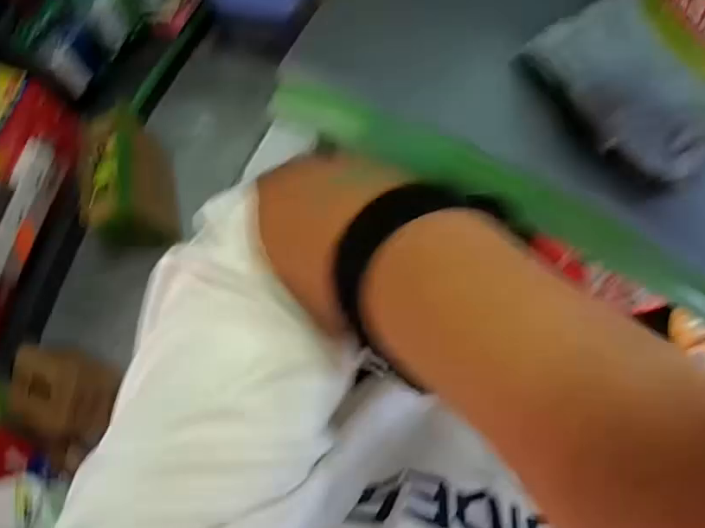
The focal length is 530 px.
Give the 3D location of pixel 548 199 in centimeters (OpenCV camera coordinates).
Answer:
(15.0, -5.3, 39.2)

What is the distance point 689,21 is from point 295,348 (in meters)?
0.26

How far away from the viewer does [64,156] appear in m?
1.36

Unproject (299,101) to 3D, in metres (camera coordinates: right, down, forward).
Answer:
(-0.043, -0.131, 0.413)

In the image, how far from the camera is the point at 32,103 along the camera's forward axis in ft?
3.83

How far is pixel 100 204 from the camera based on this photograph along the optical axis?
1.28 m

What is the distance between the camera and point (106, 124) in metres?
1.24

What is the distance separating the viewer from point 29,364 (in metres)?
1.20

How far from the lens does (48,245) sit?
139.5 centimetres

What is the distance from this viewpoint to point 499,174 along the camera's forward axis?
40.5 centimetres

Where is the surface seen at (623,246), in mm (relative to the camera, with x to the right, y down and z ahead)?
(212, -20, 383)

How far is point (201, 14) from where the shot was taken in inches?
61.39

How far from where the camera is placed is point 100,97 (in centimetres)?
141.0
